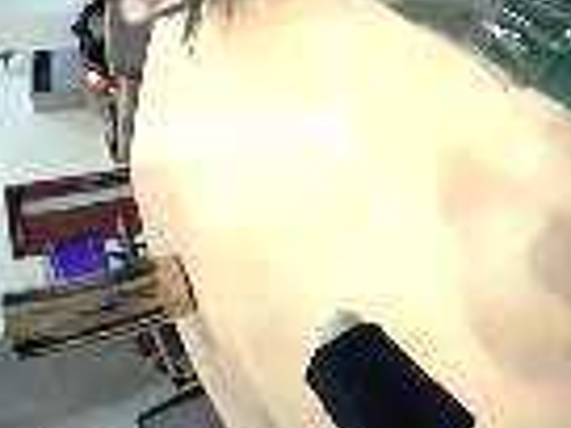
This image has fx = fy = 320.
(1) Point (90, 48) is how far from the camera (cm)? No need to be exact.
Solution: Depth: 279 centimetres.
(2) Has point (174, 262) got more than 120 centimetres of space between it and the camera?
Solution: no
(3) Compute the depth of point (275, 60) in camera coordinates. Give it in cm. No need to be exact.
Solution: Around 17 centimetres.
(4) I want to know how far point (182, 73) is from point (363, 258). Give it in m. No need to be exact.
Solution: Just about 0.28 metres.
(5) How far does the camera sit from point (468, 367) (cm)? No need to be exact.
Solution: Approximately 12 centimetres.
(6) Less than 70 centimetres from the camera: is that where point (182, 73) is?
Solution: yes
